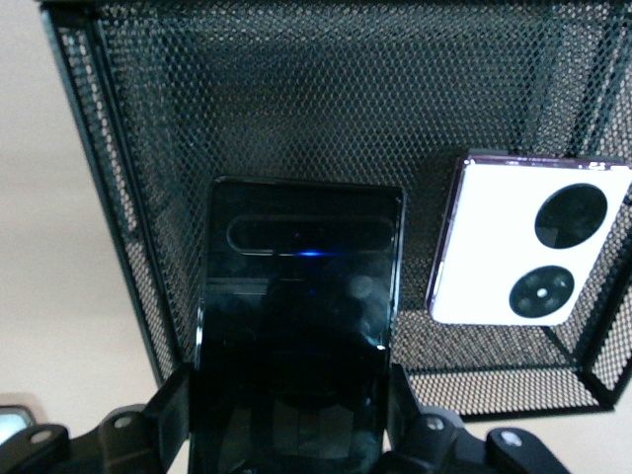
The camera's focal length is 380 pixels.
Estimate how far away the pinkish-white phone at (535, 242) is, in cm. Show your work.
Actual size ≈ 7.5 cm
Edges: (440, 237), (602, 246)
Size in pixels = √((602 − 440)² + (246 − 237)²) = 162 px
Depth = focal length × actual size ÷ size in pixels = 380 × 7.5 ÷ 162 = 17.6 cm
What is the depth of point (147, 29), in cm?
13.5
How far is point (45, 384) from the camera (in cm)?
37.9
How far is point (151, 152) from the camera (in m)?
0.171
